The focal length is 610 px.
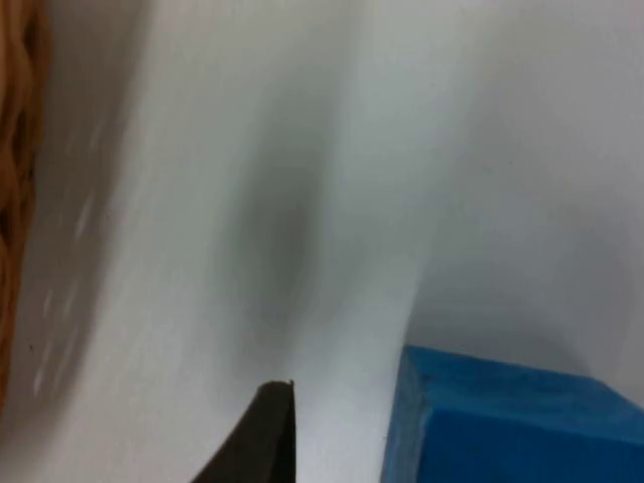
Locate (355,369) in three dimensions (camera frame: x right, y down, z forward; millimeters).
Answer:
(9, 29, 158)

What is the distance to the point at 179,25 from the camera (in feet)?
0.51

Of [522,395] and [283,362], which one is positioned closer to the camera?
[522,395]

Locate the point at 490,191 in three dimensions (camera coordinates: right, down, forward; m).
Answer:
(0.042, -0.017, 0.154)

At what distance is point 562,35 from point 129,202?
11.5 cm

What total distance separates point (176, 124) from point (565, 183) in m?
0.10

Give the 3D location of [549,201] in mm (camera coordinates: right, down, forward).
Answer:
(57, -14, 153)

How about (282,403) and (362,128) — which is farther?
(362,128)

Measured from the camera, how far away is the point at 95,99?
0.16 m

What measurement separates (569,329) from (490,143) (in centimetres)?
5.1

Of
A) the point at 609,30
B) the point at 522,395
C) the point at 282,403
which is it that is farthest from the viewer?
the point at 609,30

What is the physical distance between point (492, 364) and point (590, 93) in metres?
0.07

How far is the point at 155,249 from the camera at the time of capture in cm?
15.9

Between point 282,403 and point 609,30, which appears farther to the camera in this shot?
point 609,30

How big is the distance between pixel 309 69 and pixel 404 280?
58 mm

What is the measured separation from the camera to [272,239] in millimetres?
157

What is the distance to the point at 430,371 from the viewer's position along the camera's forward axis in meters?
0.13

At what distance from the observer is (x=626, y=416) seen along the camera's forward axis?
0.413 feet

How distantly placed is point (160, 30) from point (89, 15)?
0.02 meters

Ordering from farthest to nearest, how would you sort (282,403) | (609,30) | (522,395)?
(609,30), (522,395), (282,403)

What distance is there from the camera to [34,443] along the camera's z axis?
0.16 metres

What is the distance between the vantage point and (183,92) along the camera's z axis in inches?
6.16

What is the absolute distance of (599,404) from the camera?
5.15 inches
